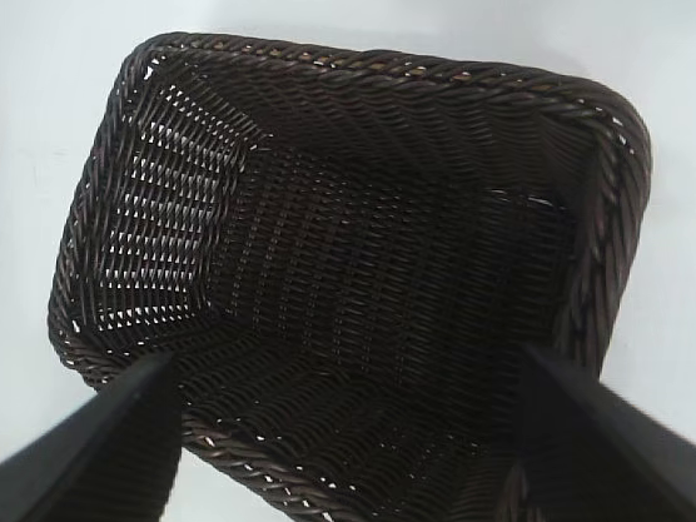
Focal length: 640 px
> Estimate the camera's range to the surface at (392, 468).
29.0 centimetres
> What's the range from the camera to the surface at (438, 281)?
35.0 centimetres
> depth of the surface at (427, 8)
39.7 centimetres
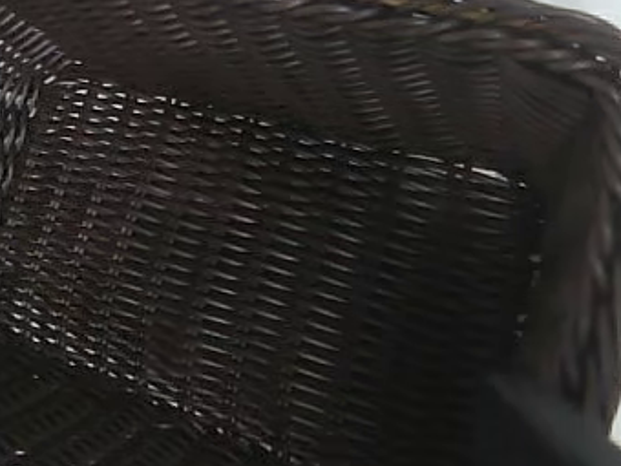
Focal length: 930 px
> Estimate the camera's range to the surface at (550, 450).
10.2 centimetres
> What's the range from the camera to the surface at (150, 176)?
39.4 centimetres
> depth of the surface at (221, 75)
34.6 centimetres
